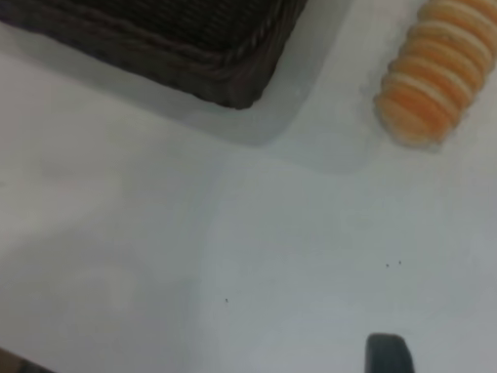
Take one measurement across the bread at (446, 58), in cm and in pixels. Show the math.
Actual span ≈ 6.3 cm
Edges: (406, 36), (487, 80)
Apparent span = sqrt((487 - 406)^2 + (80 - 36)^2) = 92 px
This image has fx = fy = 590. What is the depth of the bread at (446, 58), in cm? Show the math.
Depth = focal length * actual span / apparent span = 590 * 6.3 / 92 = 40.4 cm
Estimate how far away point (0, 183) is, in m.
0.440
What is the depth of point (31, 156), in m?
0.444
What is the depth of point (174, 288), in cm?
41.0
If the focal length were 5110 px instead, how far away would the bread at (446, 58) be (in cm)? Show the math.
Depth = focal length * actual span / apparent span = 5110 * 6.3 / 92 = 349.9 cm
